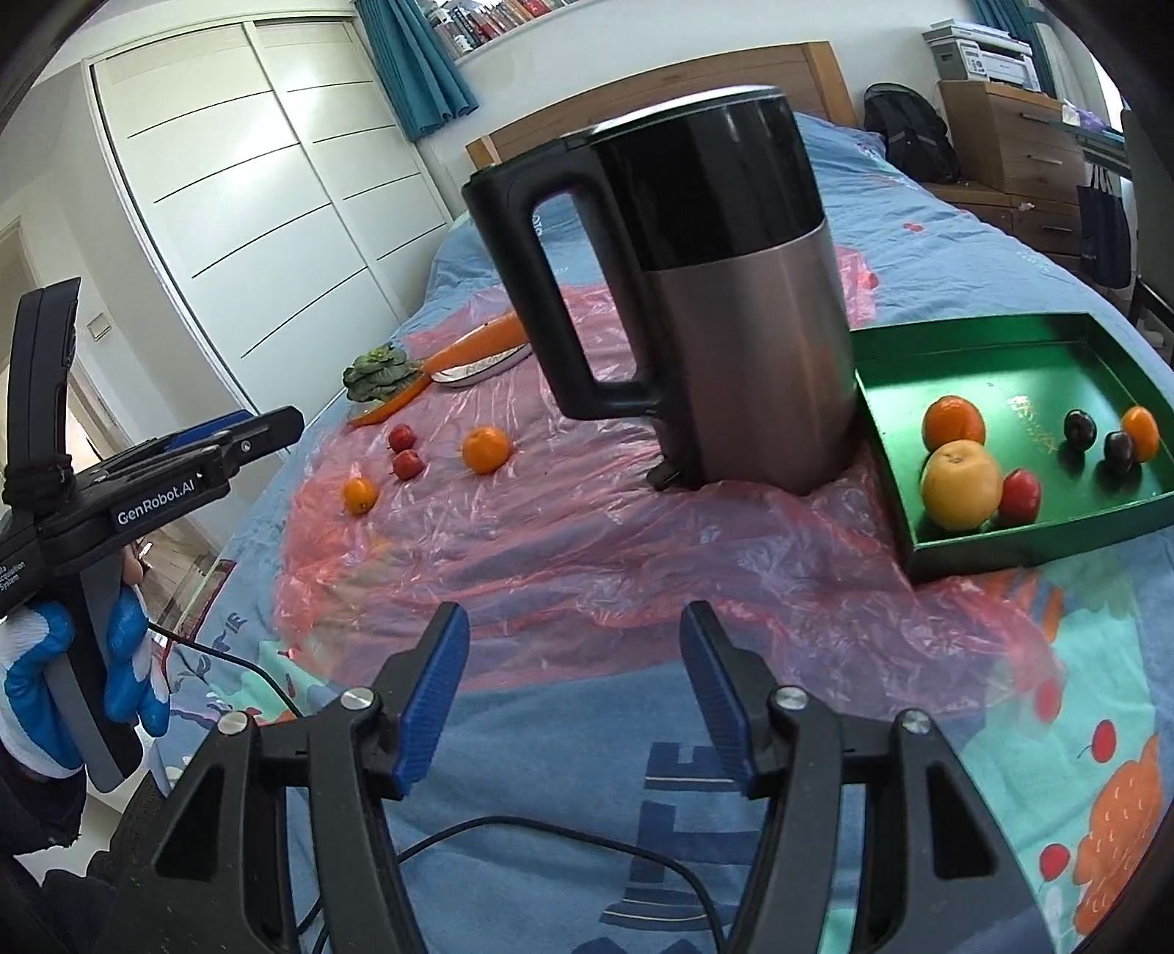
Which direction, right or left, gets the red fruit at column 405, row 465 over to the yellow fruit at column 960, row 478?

right

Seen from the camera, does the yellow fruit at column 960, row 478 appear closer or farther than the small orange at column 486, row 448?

closer

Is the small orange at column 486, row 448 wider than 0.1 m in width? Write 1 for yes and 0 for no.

0

